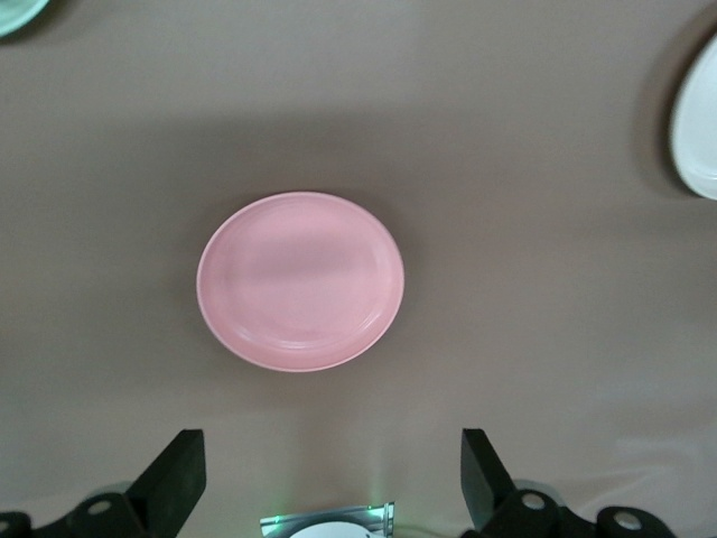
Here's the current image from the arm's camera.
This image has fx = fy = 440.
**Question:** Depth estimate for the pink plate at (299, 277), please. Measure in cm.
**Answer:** ~43.7 cm

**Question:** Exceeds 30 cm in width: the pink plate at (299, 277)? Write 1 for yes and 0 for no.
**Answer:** 0

